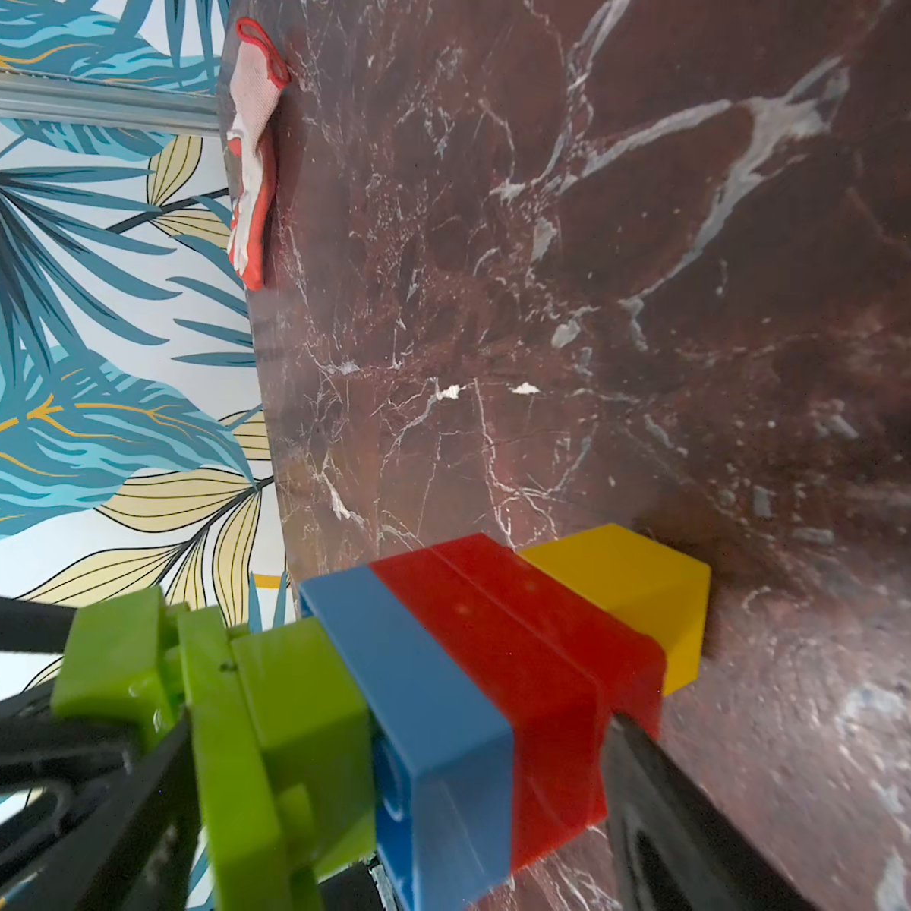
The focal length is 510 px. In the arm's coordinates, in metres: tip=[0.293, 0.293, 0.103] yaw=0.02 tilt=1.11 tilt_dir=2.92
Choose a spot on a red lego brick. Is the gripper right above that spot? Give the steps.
Red lego brick: at (537, 688)
Spot straight below the gripper: (643, 643)
Offset right in the picture ~ 0.009 m (measured parallel to the ground, though from here the point appears left of the landing spot)
Offset up in the picture ~ 0.009 m (measured parallel to the ground, though from here the point appears below the landing spot)
Picture right, in the arm's axes = (cos(yaw), sin(yaw)) = (cos(0.02), sin(0.02)) = (1.000, 0.020)
Picture up, in the arm's axes = (-sin(yaw), cos(yaw)) = (-0.020, 1.000)
Move = offset right * picture right + offset up * picture up = 0.009 * (1.000, 0.020) + 0.009 * (-0.020, 1.000) = (0.009, 0.009) m
Goal = tip + move = (0.293, 0.293) + (0.009, 0.009) = (0.302, 0.302) m
Distance to move = sqrt(0.009**2 + 0.009**2) = 0.013 m
Lined up (within 0.02 m)? 0.013 < 0.02, so yes
